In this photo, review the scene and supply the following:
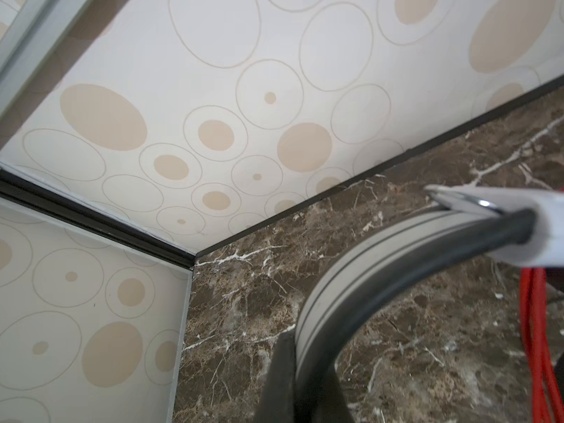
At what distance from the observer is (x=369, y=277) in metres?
0.061

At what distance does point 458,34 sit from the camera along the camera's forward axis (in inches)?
12.24

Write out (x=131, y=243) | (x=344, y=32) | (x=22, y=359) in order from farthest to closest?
(x=131, y=243), (x=22, y=359), (x=344, y=32)

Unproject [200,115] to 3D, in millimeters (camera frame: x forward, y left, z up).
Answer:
(383, 127, 141)

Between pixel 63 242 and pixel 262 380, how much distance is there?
1.451 ft

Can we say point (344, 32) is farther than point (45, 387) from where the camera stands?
No

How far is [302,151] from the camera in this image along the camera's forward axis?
1.465 feet

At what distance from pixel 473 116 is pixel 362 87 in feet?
0.726

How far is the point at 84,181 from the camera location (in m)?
0.463

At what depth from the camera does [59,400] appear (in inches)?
15.86

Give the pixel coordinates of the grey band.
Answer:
(330,300)

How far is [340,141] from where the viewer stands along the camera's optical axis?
1.425 ft

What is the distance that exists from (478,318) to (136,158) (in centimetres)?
55.7

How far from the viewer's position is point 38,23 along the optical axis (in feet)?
0.860

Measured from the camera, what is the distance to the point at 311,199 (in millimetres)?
522

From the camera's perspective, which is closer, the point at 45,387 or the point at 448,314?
the point at 448,314

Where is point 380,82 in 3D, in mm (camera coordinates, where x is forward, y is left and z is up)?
(357, -154, 187)

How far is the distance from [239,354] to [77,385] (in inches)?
10.50
